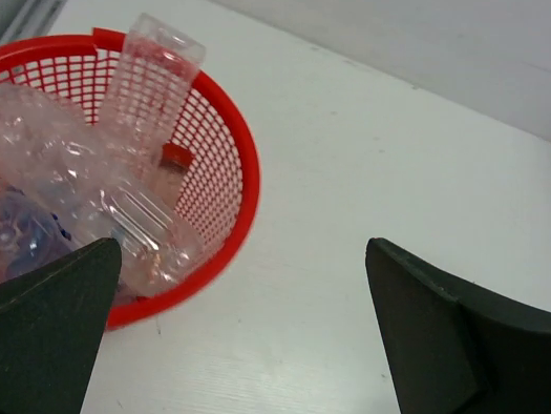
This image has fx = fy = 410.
Q1. Find the distance between the white-capped bottle seen at <19, 132> and the camera. Measure in centimetres. Reply in plain English.
A1. As far as I can tell, the white-capped bottle seen at <19, 132> is 26.5 cm from the camera.

Q2. How long would a straight line from the red cap seen at <173, 157> to the spot at pixel <465, 353> be in centimetres? Reply in plain English.
A2. A straight line from the red cap seen at <173, 157> to the spot at pixel <465, 353> would be 35.1 cm long.

Q3. how far away is the red cap seen at <173, 157> from the camera in this shot
Measure in centimetres. Reply in plain English.
A3. The red cap seen at <173, 157> lies at roughly 39.5 cm from the camera.

Q4. Using depth, how far is the white-capped bottle seen at <19, 132> from the blue label seen at <19, 236> in centimetres? Reply in plain English.
A4. The direct distance between the white-capped bottle seen at <19, 132> and the blue label seen at <19, 236> works out to 7.0 cm.

Q5. I want to know how far the spot at pixel <510, 5> is from the camera. Measure in centimetres. Reply in plain English.
A5. Measured from the camera, the spot at pixel <510, 5> is 68.9 cm away.

